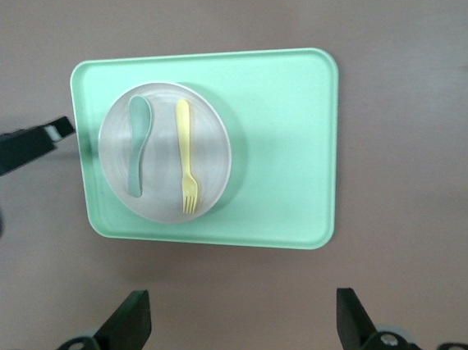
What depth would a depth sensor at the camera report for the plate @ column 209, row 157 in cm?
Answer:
44.9 centimetres
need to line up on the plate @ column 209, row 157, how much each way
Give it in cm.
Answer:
Left 6.4 centimetres, up 5.6 centimetres
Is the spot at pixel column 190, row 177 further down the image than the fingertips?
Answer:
No
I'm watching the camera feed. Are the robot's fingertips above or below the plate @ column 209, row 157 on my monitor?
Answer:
Below
